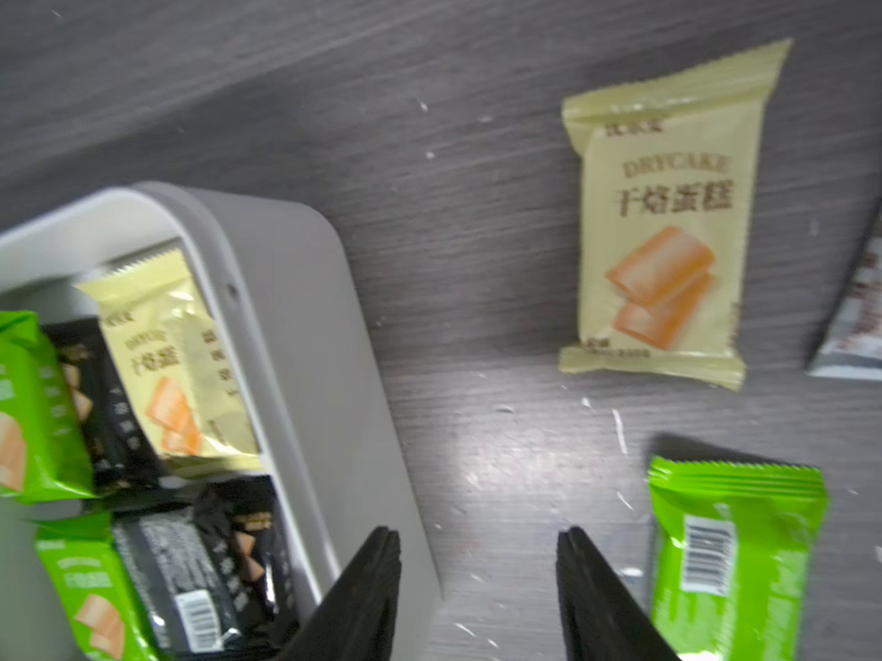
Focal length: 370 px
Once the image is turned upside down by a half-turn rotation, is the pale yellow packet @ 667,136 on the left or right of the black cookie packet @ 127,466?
left

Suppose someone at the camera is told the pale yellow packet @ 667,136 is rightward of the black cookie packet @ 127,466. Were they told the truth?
yes

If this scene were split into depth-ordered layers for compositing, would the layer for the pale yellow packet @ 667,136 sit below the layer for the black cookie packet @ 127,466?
no

